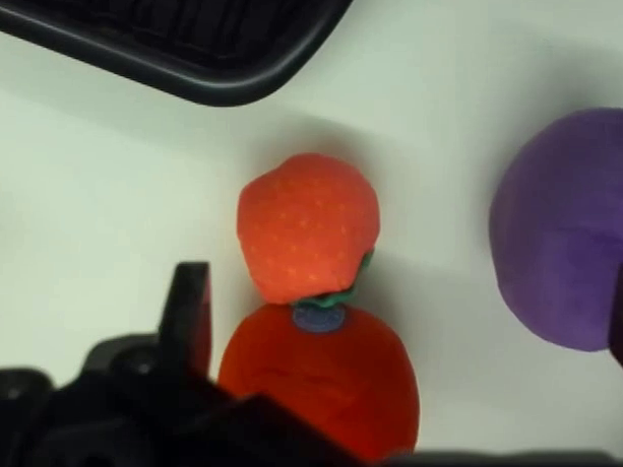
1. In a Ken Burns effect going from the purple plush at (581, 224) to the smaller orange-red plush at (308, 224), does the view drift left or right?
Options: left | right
left
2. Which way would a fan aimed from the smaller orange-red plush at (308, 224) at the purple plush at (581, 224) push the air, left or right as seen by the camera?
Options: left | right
right
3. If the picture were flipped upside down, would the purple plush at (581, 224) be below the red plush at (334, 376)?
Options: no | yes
yes
